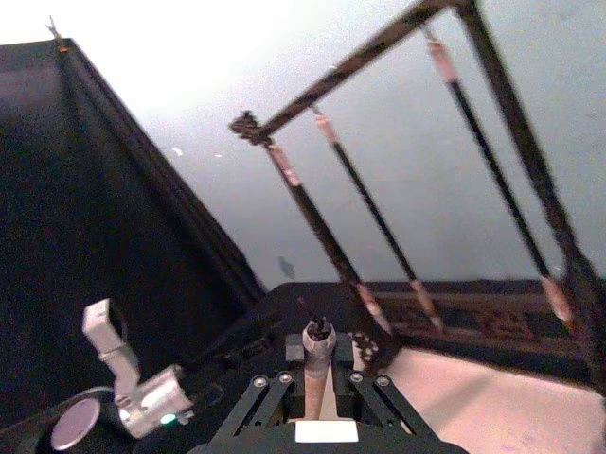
The z-distance from the camera to pixel (98, 65) is 1.02 m.
The 3D distance between pixel (472, 78) and pixel (551, 201) comes to 0.21 m.
Pixel (551, 201) lies at roughly 0.24 m from the camera.
Pixel (41, 269) lies at roughly 0.86 m from the camera.
Pixel (204, 251) is at a depth of 1.09 m.
The range from the camera to pixel (472, 78) is 0.39 m.
